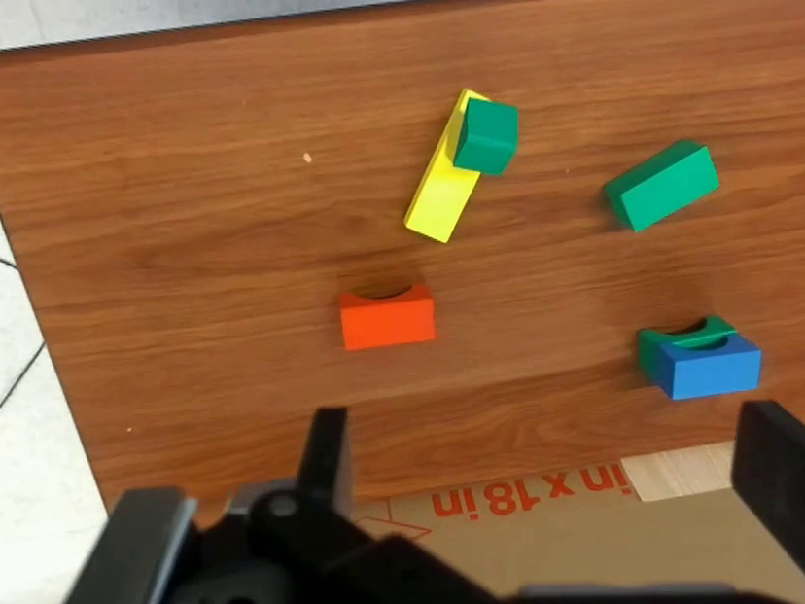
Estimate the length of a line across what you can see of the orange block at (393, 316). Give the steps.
Physical span ≈ 6.1 cm
Edges: (341, 324), (433, 311)
Span in pixels = sqrt((433 - 341)^2 + (324 - 311)^2) = 93 px
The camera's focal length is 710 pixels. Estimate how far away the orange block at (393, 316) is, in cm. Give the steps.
Distance = focal length * physical span / span in pixels = 710 * 6.1 / 93 = 46.6 cm
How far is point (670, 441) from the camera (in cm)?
57.1
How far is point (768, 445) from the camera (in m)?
0.146
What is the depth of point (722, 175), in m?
0.479
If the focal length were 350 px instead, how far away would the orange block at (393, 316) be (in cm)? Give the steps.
Distance = focal length * physical span / span in pixels = 350 * 6.1 / 93 = 23.0 cm
